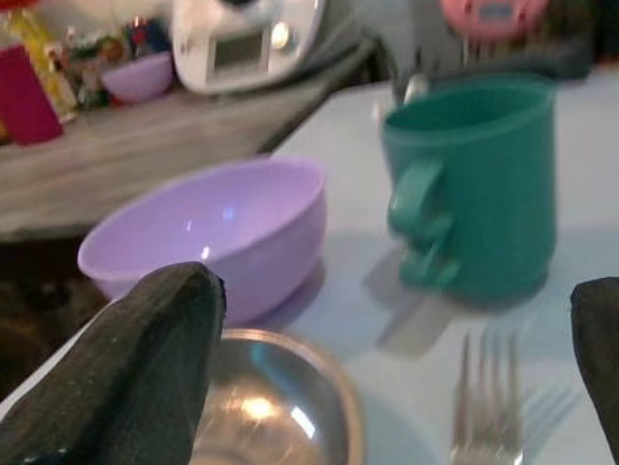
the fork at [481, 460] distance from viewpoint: 18.5 centimetres
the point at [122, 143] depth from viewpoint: 84.0 centimetres
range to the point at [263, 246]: 25.4 centimetres
